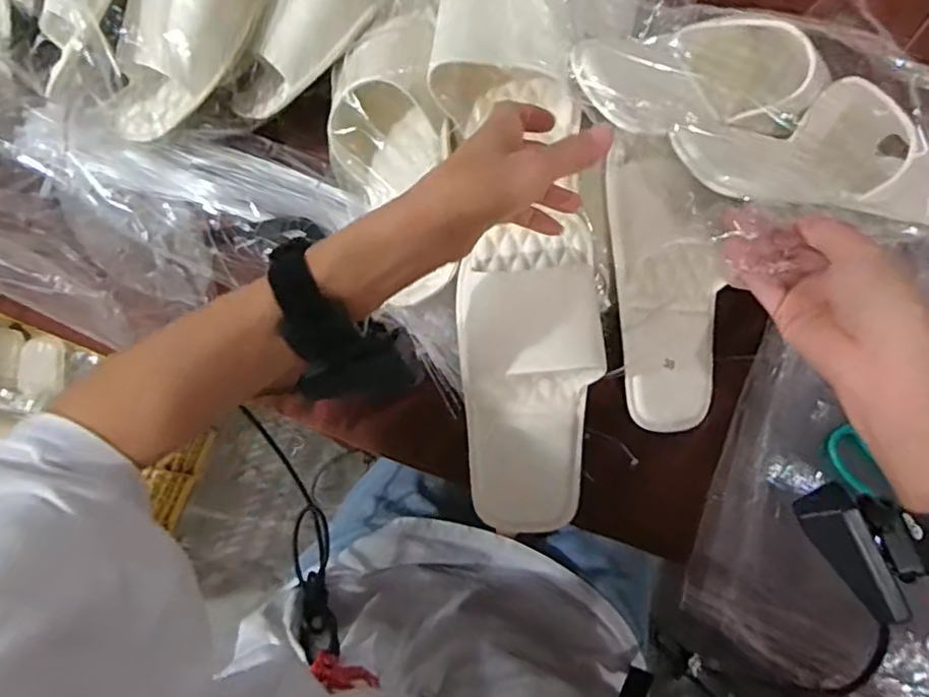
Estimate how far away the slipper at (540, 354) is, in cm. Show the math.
Opposite edges: (515, 226), (544, 533)
True size across the view ≈ 22.0 cm
Size in the image = √((544 - 515)² + (533 - 226)²) = 308 px
Focal length ≈ 620 px
Depth = focal length × true size / size in the image = 620 × 22.0 / 308 = 44.3 cm
